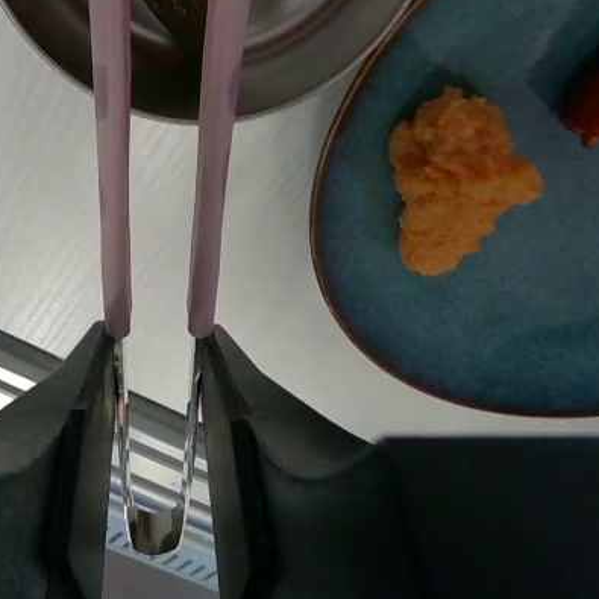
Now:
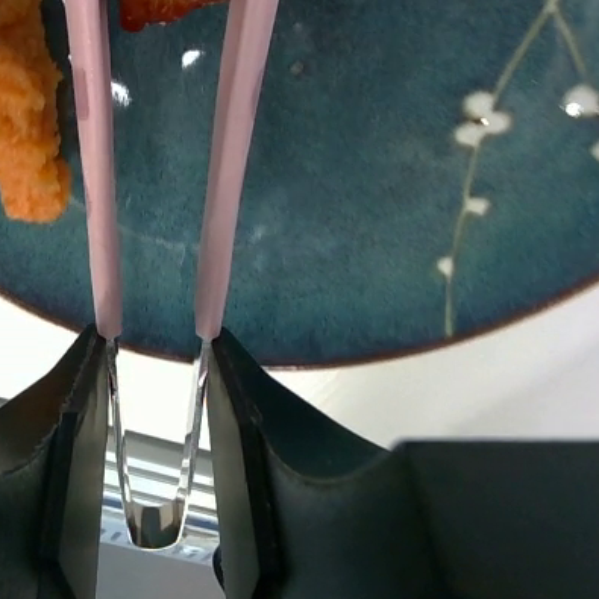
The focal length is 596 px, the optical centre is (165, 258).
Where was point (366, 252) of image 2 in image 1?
out of view
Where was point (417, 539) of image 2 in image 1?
on the gripper
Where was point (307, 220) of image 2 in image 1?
[567, 305]
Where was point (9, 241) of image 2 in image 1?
[365, 287]
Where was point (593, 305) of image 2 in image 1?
out of view
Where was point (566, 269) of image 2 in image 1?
out of view
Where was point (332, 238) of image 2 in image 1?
[580, 321]
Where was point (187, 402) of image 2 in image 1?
hidden
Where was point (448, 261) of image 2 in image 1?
out of view
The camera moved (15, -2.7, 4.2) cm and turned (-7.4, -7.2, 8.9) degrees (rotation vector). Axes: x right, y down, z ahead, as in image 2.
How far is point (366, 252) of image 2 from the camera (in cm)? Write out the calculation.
Match in image 1: out of view, so can't triangulate
Depth: about 17.6 cm
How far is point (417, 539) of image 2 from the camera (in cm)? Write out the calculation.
Match in image 1: it moves with the camera, so can't triangulate
Depth: about 3.3 cm
